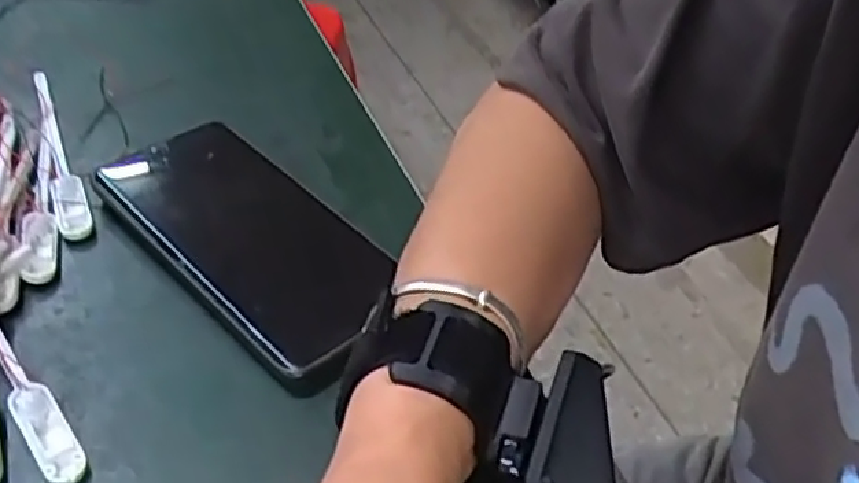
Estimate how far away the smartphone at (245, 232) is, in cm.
38.0
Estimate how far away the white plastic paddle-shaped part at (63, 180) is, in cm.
43.2
